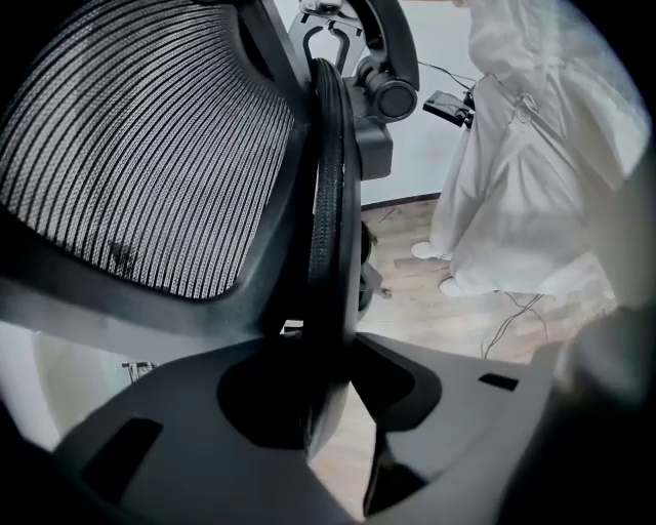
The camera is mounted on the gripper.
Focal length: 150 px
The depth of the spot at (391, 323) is 35 in.
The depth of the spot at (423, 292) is 34 in.
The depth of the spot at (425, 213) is 37 in.
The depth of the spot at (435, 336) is 30 in.
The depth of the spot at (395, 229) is 40 in.
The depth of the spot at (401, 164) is 29 in.
